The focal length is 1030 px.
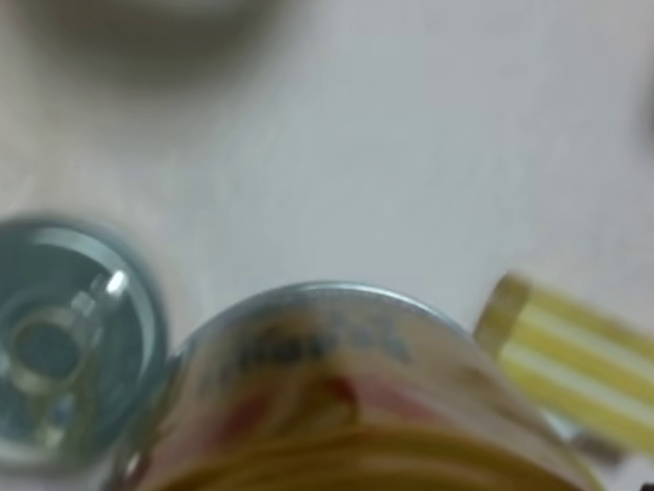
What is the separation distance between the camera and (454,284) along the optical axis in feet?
1.048

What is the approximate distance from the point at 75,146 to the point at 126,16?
0.040 m

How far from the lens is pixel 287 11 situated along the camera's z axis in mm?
303

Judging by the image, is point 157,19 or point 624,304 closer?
point 157,19

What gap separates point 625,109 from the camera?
320mm

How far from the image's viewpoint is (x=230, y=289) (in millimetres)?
310

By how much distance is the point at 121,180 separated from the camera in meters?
0.303

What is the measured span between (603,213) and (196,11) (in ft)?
0.451

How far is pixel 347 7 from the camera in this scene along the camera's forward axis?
0.305m

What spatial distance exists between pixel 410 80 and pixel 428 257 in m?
0.053

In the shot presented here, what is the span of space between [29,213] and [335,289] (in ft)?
0.302

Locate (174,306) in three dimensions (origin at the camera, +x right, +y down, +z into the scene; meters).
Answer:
(-0.046, 0.018, 0.308)

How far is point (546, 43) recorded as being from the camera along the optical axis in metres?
0.314

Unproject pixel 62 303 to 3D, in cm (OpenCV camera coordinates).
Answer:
(-7.2, 1.6, 28.2)

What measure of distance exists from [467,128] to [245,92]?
6.7 centimetres

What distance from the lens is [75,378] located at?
0.281 m

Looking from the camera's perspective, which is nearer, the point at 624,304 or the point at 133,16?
the point at 133,16

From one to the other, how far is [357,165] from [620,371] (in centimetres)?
9.9

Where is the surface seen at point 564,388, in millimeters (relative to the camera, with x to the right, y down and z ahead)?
(70, 42, 304)

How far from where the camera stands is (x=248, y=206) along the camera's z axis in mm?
308
